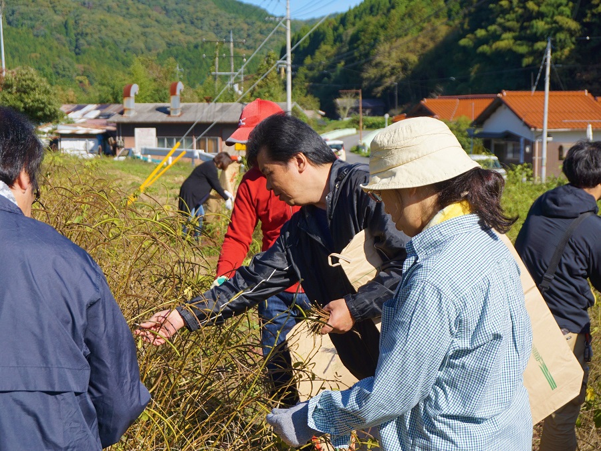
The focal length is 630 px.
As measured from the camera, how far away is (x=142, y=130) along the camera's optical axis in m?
35.1

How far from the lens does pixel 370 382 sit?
1348 millimetres

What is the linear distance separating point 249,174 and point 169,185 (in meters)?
10.1

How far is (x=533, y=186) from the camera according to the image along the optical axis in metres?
9.69

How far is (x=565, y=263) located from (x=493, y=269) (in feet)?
4.68

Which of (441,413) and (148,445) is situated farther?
(148,445)

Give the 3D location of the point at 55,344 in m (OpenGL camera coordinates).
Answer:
(-0.48, -0.24, -1.24)

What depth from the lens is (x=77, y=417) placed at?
4.23 ft

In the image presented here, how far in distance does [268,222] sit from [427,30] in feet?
210

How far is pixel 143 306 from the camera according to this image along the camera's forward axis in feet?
7.05

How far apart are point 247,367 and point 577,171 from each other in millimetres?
1622

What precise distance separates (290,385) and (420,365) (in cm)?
84

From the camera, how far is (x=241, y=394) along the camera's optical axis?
221cm

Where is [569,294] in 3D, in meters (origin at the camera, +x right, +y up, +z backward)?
(1.12, -0.29, -2.62)

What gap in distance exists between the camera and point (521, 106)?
31162mm

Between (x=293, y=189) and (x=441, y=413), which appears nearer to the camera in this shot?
(x=441, y=413)

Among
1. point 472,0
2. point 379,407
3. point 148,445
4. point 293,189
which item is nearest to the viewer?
point 379,407

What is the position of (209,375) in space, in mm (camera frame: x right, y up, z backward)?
(-290, -477, -2012)

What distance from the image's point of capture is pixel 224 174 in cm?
753

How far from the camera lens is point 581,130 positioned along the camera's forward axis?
28663 mm

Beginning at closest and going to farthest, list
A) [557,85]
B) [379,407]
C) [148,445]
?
[379,407]
[148,445]
[557,85]

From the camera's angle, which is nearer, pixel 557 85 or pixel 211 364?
pixel 211 364

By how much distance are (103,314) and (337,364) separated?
1159mm
